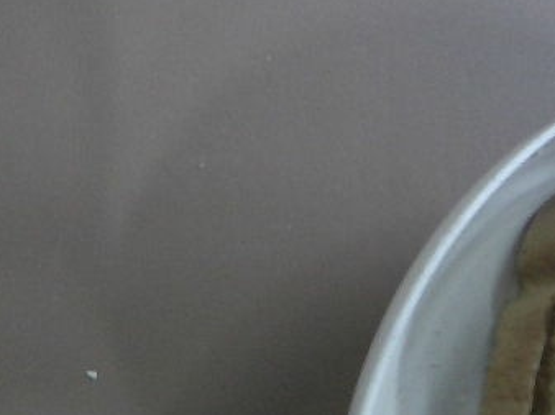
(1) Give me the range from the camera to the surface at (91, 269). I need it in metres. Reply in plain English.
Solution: In camera coordinates, the surface at (91, 269) has a depth of 0.199 metres.
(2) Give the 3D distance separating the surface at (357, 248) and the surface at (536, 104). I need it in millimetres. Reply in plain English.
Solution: The real-world distance between the surface at (357, 248) and the surface at (536, 104) is approximately 76 millimetres.
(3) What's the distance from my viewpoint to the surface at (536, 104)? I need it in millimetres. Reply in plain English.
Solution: The surface at (536, 104) is at a depth of 240 millimetres.
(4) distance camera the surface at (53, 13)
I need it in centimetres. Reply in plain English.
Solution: The range from the camera to the surface at (53, 13) is 19.5 centimetres.
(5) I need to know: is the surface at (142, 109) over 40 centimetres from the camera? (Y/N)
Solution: N.
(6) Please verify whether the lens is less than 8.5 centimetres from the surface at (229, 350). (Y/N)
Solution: N.
